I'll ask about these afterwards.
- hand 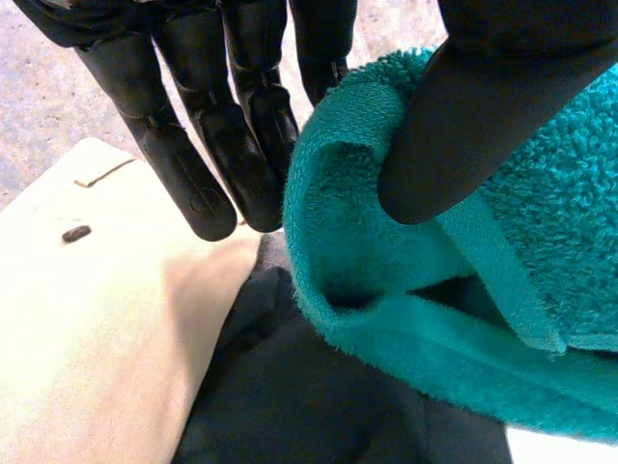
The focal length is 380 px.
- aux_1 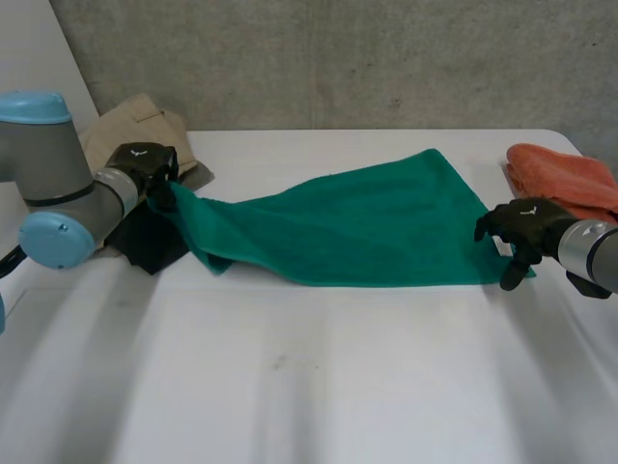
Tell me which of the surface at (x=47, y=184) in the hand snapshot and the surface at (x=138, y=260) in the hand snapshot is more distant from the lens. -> The surface at (x=47, y=184) in the hand snapshot is more distant.
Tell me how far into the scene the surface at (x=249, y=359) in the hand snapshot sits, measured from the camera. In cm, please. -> The depth is 17.0 cm.
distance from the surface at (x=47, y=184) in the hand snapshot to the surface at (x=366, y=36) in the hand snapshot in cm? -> Around 45.1 cm, point to point.
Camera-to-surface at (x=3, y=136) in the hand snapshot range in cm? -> Around 44.3 cm.
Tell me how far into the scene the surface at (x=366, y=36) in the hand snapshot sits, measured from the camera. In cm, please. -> 54.2 cm.
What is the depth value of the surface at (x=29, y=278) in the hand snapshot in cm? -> It's roughly 18.2 cm from the lens.
